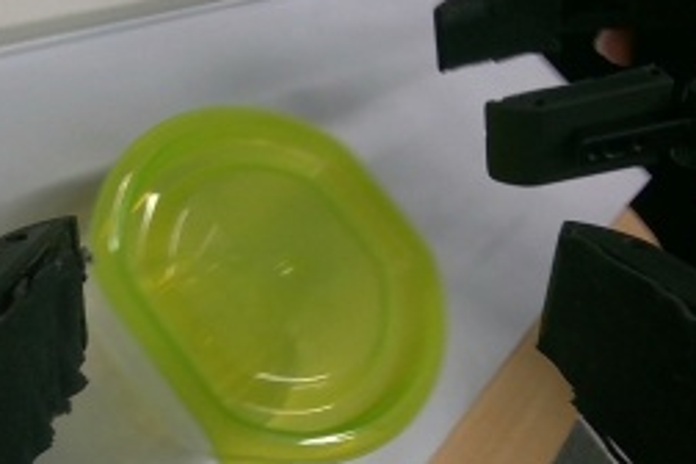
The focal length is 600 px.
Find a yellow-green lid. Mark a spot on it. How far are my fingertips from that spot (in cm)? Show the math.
Where the fingertips would meet: pixel (310, 274), depth ≈ 11.4 cm
Yellow-green lid: pixel (266, 272), depth ≈ 16.9 cm
Ahead = object depth - fingertip depth = 16.9 - 11.4 = 5.5 cm
Right of the fingertips ≈ -0.8 cm
Down from the fingertips ≈ 0.3 cm
Straight-line distance = √(ahead² + right² + down²) = √(5.5² + (-0.8)² + 0.3²) = 5.6 cm
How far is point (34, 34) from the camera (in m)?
0.235
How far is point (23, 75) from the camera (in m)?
0.230
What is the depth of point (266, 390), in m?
0.150
